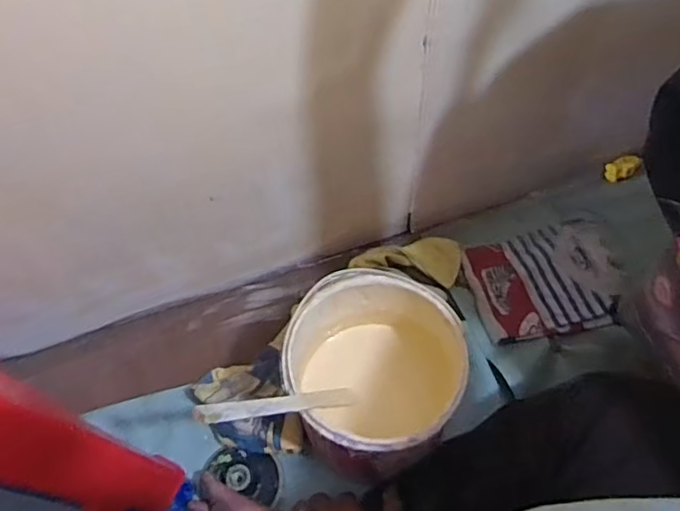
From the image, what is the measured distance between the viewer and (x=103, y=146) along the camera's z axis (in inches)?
23.53

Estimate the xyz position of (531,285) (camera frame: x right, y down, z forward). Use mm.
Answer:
(266, 41, 823)

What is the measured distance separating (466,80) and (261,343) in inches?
16.44

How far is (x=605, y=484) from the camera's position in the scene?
55.8 centimetres

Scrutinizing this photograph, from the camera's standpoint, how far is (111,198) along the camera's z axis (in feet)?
2.15

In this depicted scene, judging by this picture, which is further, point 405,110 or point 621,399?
point 405,110

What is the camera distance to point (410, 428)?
0.68m

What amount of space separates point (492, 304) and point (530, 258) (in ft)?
0.32

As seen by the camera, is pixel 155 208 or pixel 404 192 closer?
pixel 155 208

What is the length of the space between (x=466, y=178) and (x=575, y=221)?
0.17 meters

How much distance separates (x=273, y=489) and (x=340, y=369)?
158mm

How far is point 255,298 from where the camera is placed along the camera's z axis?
2.727 ft

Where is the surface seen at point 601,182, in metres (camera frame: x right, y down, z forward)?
(0.415, -0.115, 0.940)

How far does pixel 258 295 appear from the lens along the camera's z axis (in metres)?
0.83

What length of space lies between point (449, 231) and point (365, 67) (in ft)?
1.25

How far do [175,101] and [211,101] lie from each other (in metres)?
0.04

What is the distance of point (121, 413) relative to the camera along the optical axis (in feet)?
2.46

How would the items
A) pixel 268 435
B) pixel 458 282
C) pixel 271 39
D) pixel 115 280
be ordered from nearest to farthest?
pixel 271 39, pixel 268 435, pixel 115 280, pixel 458 282

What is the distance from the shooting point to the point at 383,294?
2.102 ft

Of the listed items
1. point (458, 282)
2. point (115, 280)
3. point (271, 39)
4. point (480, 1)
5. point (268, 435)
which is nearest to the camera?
point (271, 39)

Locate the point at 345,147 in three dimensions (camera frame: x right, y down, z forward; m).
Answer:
(0.007, -0.126, 0.689)

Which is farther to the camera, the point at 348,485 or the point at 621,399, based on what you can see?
the point at 348,485

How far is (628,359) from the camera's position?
72.6 centimetres
